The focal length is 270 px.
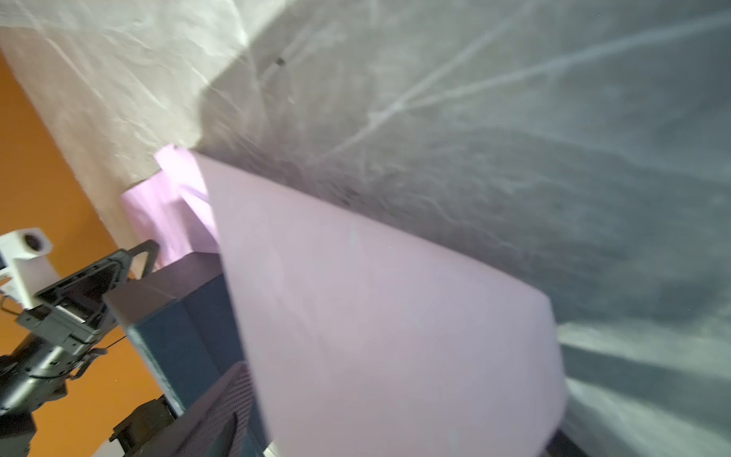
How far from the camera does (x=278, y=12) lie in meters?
0.097

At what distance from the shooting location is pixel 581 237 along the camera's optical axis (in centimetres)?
7.1

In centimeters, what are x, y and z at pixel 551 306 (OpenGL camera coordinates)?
(5.7, -2.2, -8.3)

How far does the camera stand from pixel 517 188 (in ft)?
0.245

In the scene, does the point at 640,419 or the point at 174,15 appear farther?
the point at 174,15

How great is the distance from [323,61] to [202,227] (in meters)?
0.193

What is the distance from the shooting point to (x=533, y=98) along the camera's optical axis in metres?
0.064

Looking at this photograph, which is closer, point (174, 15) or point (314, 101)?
point (314, 101)

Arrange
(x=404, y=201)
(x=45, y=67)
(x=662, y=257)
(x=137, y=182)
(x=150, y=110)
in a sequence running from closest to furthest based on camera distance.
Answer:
(x=662, y=257) < (x=404, y=201) < (x=150, y=110) < (x=137, y=182) < (x=45, y=67)

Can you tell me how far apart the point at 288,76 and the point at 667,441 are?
166 millimetres

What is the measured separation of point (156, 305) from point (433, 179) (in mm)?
172

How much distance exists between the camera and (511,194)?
0.076 metres

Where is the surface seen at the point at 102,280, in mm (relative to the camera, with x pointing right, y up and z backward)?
(-293, -55, -297)

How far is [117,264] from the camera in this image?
0.294 metres

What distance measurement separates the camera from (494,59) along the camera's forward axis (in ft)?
0.215

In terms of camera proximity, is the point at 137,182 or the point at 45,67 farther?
the point at 45,67

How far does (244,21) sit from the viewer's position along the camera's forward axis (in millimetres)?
108

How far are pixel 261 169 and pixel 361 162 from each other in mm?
69

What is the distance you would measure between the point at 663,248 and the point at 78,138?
614 millimetres

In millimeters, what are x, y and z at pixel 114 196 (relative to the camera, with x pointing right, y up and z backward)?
(-386, 46, -407)

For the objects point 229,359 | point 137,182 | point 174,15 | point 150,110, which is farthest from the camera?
point 137,182

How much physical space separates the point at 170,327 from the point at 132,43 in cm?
17.3

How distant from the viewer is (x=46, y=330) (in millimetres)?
268
